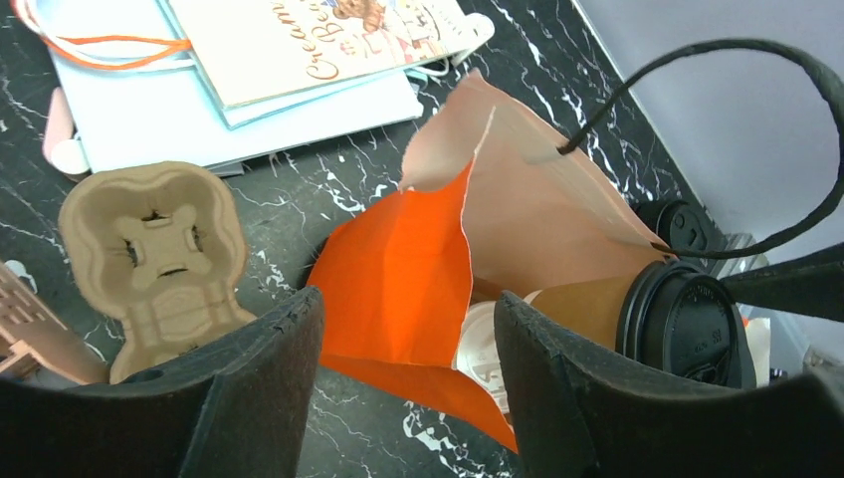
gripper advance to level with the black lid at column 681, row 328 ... 1.2 centimetres
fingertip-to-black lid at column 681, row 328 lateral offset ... Right 12.3 centimetres
